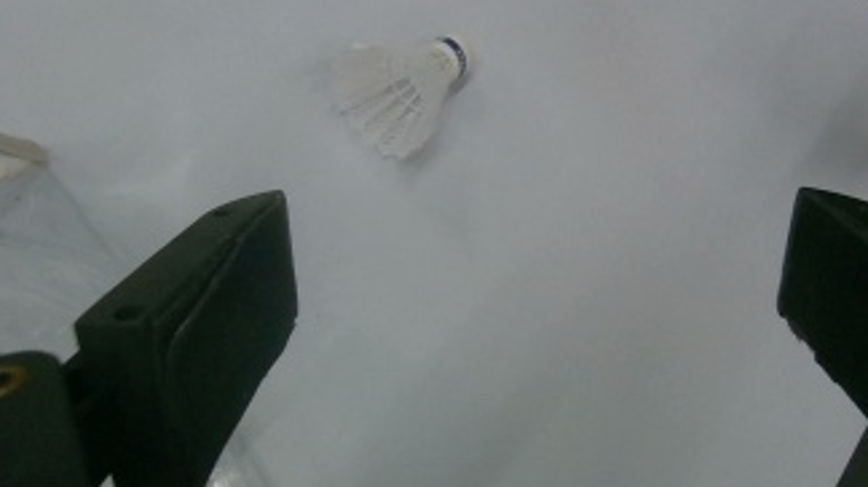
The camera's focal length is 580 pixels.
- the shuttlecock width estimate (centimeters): 7.9
